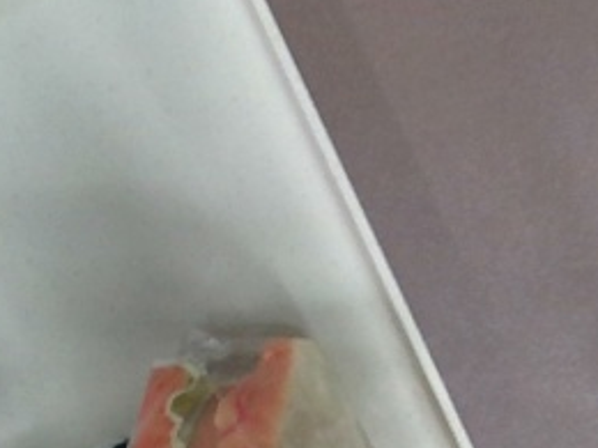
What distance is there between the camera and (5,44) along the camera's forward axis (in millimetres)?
258

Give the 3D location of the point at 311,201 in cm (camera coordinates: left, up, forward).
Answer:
(-0.4, 0.6, 25.0)

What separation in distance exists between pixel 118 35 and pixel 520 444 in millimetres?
161

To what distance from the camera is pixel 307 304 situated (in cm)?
24.8

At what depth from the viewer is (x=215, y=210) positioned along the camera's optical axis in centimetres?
25.1

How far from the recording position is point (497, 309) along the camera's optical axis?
246 millimetres

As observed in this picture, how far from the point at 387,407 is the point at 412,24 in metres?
0.107

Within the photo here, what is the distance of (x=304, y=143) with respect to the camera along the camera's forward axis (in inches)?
9.87

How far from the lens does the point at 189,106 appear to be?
25.3 cm

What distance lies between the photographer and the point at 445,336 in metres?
0.246

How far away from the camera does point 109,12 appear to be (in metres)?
0.256

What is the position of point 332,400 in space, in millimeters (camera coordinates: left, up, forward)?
(-9, -48, 234)

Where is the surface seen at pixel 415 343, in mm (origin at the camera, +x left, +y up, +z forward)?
(-32, -33, 241)

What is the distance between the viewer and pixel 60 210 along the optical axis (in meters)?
0.254

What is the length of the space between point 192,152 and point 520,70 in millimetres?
94

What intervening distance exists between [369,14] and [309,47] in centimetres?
1.9

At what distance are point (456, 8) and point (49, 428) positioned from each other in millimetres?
165

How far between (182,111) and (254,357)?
7.2cm
